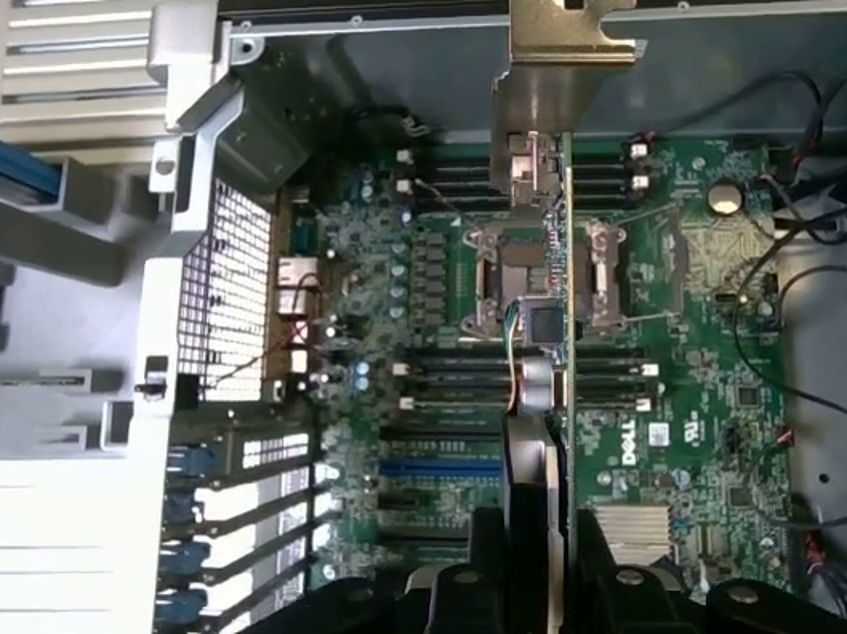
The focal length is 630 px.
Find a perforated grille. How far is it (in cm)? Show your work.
Pixel: (223, 306)
Edges: (218, 399), (230, 187)
Apparent size = sqrt((230 - 218)**2 + (399 - 187)**2) = 212 px
Real size ~ 11.0 cm
Distance from the camera = focal length * real size / apparent size = 630 * 11.0 / 212 = 32.7 cm
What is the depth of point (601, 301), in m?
0.388
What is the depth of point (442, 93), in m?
0.349
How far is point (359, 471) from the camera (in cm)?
39.0
